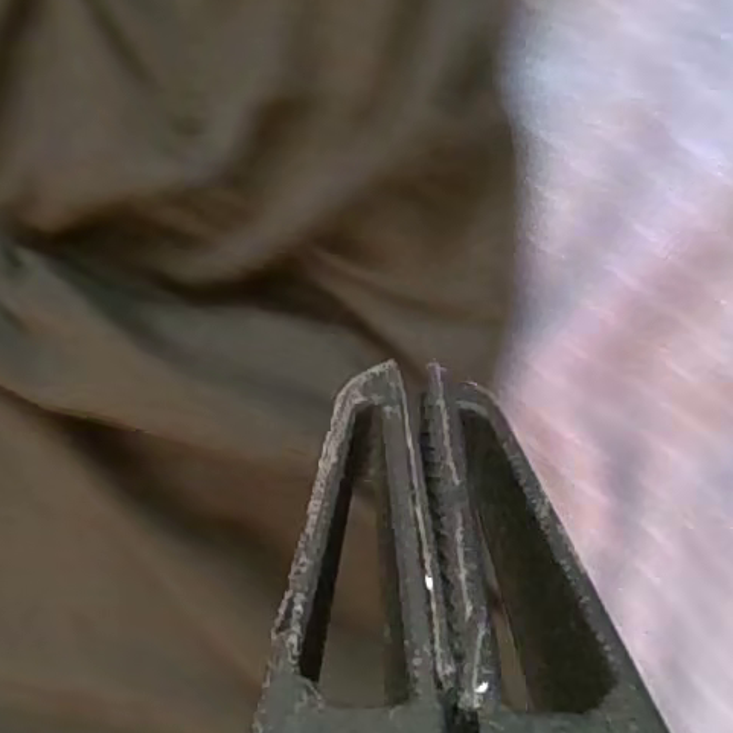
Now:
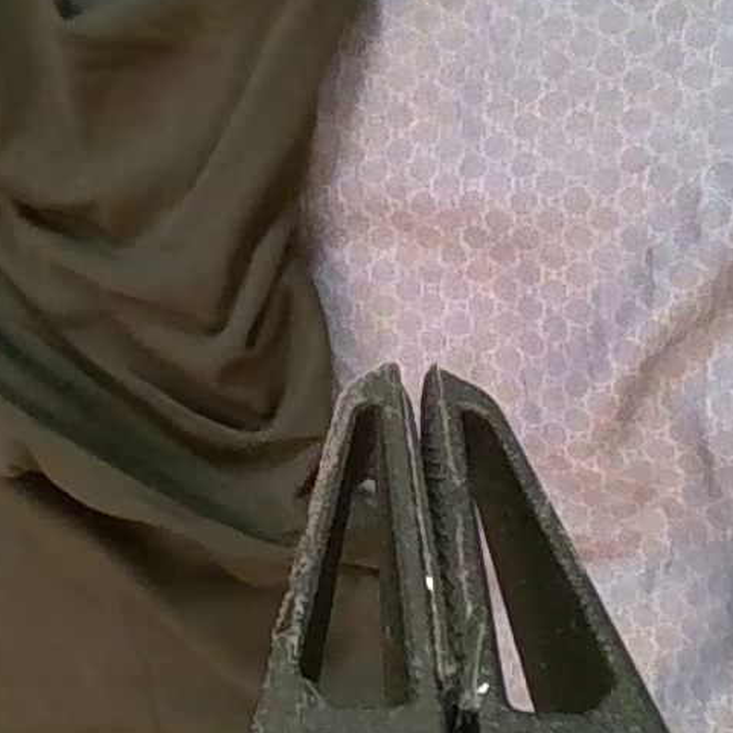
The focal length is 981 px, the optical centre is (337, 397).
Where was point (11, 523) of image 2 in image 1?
out of view
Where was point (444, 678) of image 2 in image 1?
on the gripper
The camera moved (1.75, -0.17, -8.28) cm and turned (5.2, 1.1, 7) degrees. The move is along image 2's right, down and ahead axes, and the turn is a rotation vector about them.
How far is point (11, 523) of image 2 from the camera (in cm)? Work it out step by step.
In image 1: out of view, so can't triangulate
Estimated depth ~ 31.8 cm
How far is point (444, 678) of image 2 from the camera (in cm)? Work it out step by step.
In image 1: it moves with the camera, so can't triangulate
Estimated depth ~ 8.5 cm
